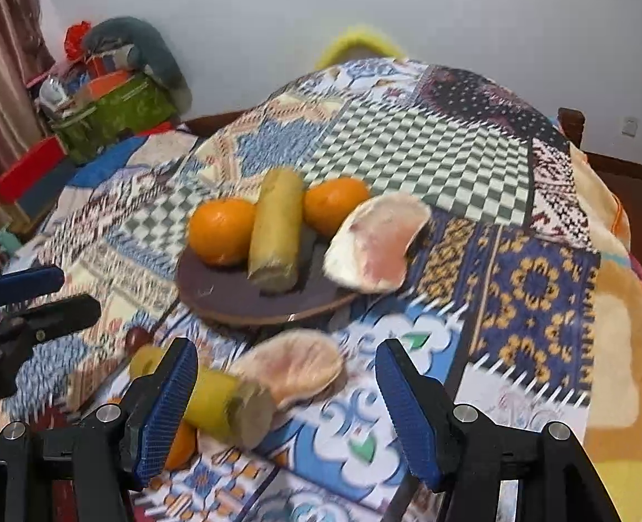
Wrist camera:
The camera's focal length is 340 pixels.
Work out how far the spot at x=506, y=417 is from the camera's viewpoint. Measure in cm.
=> 16.2 centimeters.
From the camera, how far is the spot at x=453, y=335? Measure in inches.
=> 8.0 inches.
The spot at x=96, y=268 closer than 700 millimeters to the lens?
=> Yes.
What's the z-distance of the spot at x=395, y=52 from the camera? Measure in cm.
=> 116.3 centimeters.
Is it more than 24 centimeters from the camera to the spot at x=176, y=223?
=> Yes.
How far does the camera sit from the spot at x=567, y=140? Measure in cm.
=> 39.5 centimeters.
